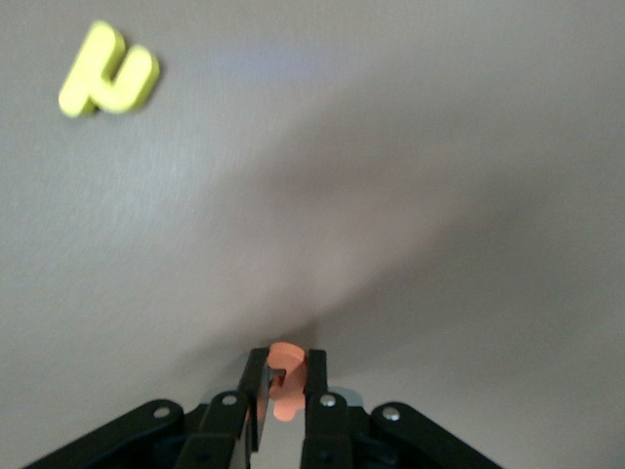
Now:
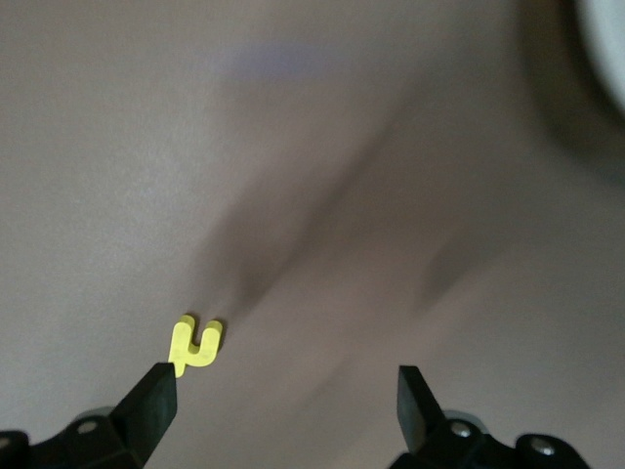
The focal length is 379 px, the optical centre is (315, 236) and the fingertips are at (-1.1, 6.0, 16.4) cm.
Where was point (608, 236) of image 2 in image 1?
out of view
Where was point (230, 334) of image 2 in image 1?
[166, 87]
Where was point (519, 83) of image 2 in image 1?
out of view
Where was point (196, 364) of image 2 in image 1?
[104, 104]
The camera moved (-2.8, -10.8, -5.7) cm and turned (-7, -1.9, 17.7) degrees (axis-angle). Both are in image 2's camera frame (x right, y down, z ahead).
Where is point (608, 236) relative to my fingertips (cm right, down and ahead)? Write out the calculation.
Same point in image 1: out of view, so can't triangulate
Estimated depth ≈ 19.4 cm
Right of the camera ≈ 15.2 cm
Down from the camera ≈ 0.0 cm
Offset = (right, down, depth) − fingertips = (15.2, 0.0, 19.4) − (-1.1, 6.0, 16.4) = (16.3, -6.0, 3.0) cm
Is that point where the fingertips would close? no
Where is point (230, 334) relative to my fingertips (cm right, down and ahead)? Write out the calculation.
Same point in image 1: (166, 87)
Lens distortion: small
Without the rotation = (166, 87) rotated by (7, 1.9, -17.7) degrees = (127, 88)
Disparity in y = 88 − 334 = -246 px
Pixels from centre = 88 − 236 = -148 px
Depth = (focal length × move down − pixels from centre × move ahead) / disparity = (379 × (-10.8) − (-148) × (-5.7)) / (-246) = (-4093.2 − 843.6) / (-246) = -4936.8 / (-246) = 20.1 cm
Right of the camera = (x − centre x) × depth / focal length = (230 − 315) × 20.1 / 379 = -4.5 cm
Down from the camera = (y − centre y) × depth / focal length = (334 − 236) × 20.1 / 379 = 5.2 cm
Offset = (right, down, depth) − fingertips = (-4.5, 5.2, 20.1) − (-1.1, 6.0, 16.4) = (-3.4, -0.8, 3.7) cm
Is that point where the fingertips would close? no
